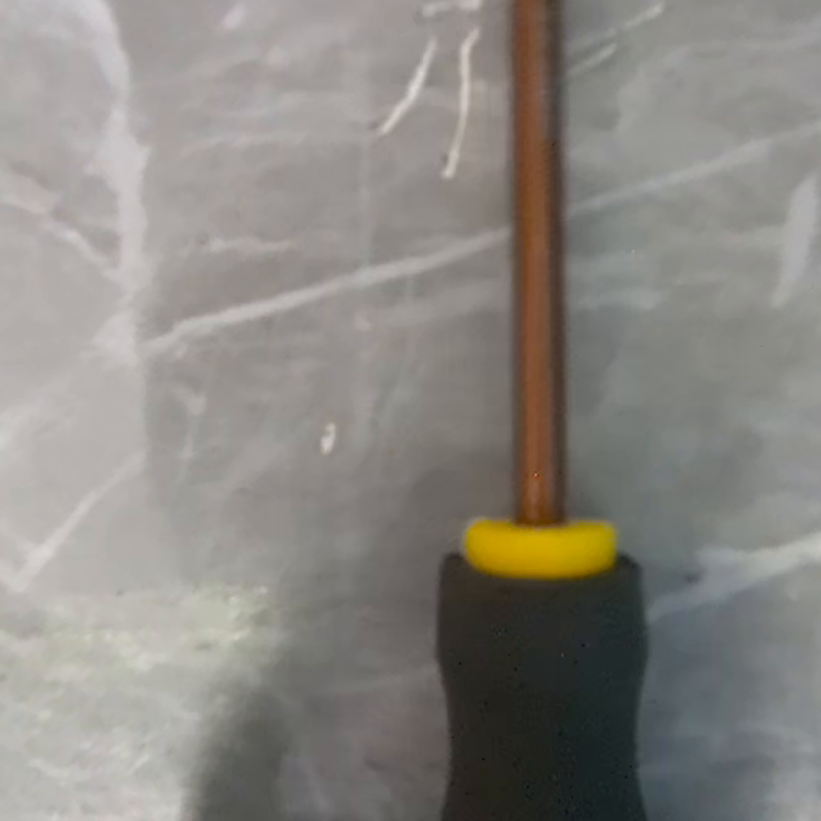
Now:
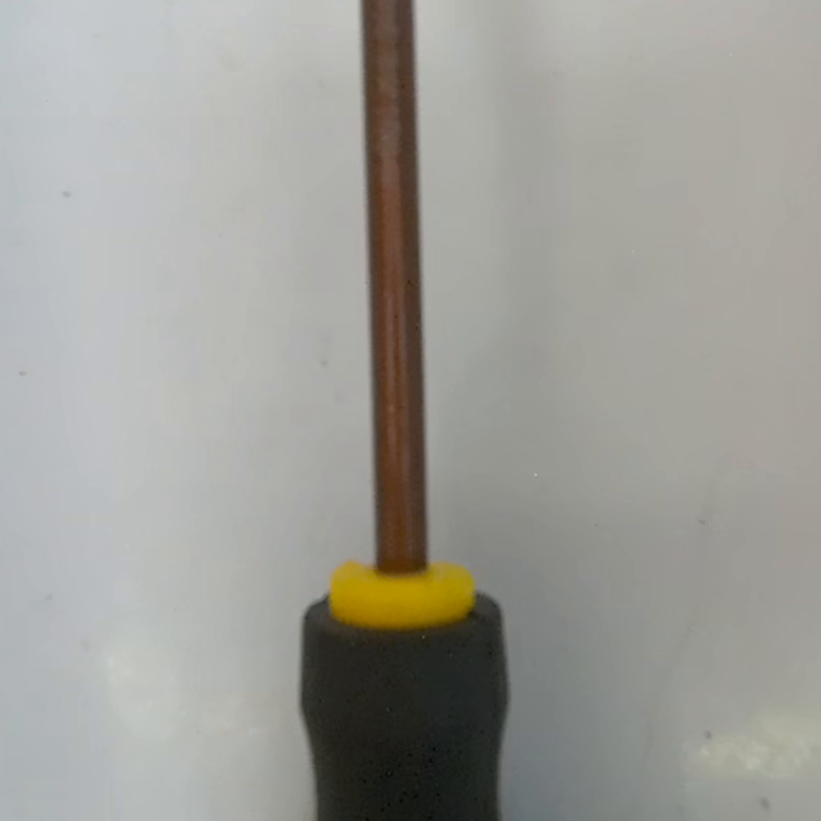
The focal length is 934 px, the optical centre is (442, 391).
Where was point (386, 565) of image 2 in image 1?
moved
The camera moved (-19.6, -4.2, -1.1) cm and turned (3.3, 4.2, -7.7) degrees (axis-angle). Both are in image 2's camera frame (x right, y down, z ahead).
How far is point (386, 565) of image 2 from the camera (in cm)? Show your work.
Match in image 1: it moved, so can't triangulate
Estimated depth: about 8.5 cm
